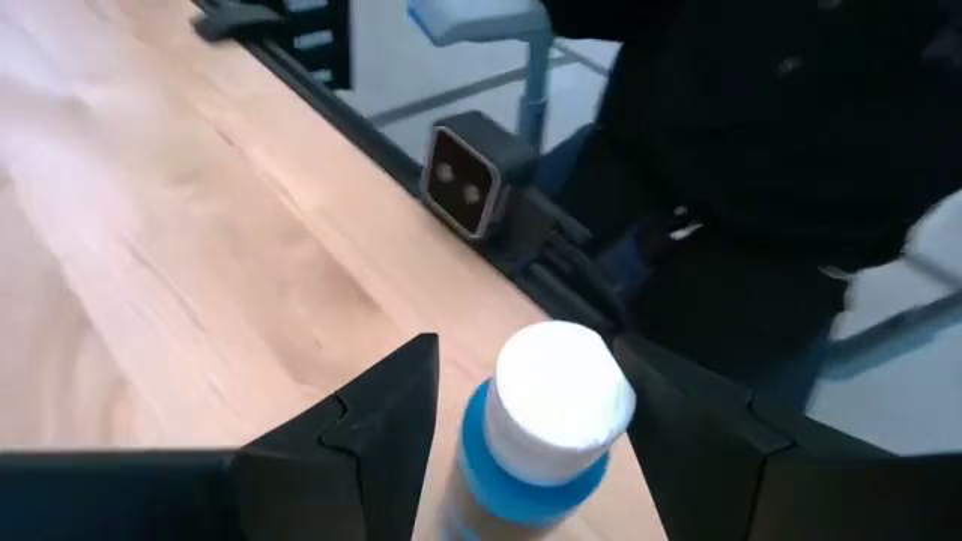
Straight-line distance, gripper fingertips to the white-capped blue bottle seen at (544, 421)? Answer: Looks like 2.6 centimeters.
